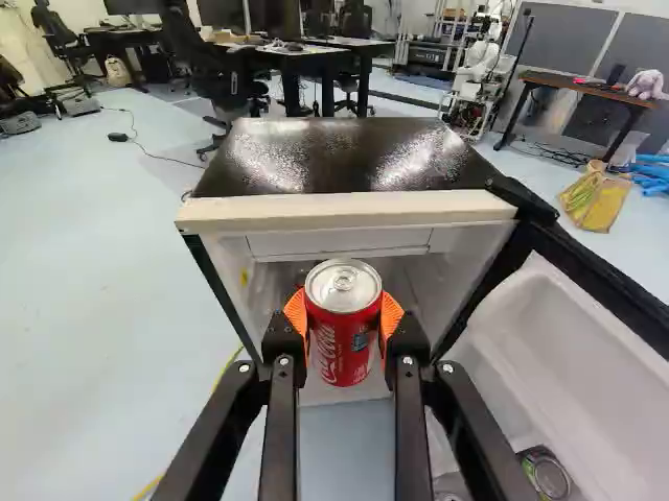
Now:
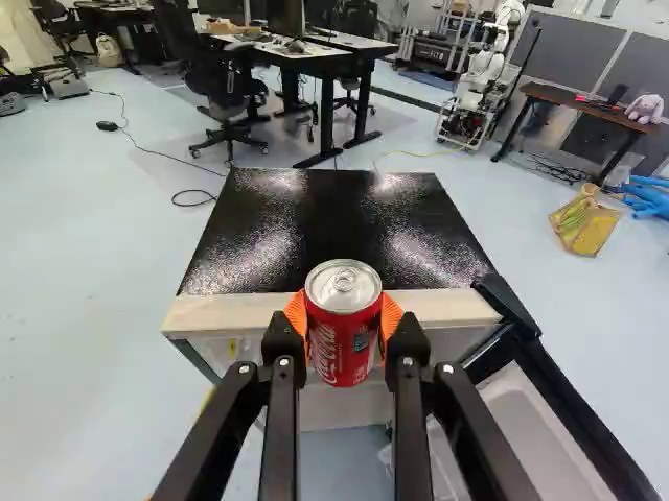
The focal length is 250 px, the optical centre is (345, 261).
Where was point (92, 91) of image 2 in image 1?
[103, 108]
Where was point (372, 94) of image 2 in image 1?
[371, 97]
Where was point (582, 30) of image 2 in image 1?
[574, 15]
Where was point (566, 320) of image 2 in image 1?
hidden
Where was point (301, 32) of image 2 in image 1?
[300, 36]
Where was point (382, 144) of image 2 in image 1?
hidden
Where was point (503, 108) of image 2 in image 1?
[501, 97]
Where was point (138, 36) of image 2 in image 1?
[145, 57]
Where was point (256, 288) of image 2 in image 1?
[267, 193]
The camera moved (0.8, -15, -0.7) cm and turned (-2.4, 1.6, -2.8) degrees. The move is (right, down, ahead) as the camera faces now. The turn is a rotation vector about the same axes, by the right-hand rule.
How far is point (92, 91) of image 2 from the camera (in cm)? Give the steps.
In image 1: (103, 108)
Lens distortion: too large to triangulate
Estimated depth ≈ 300.1 cm
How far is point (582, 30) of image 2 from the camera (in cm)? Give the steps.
In image 1: (574, 15)
Lens distortion: too large to triangulate
Estimated depth ≈ 206.9 cm
